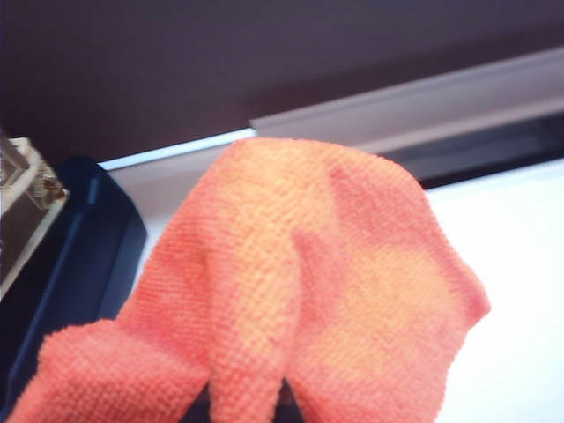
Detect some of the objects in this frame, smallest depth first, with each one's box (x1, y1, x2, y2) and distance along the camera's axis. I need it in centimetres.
beige plastic part: [0, 137, 68, 301], 27.7 cm
dark blue box: [0, 158, 146, 422], 28.9 cm

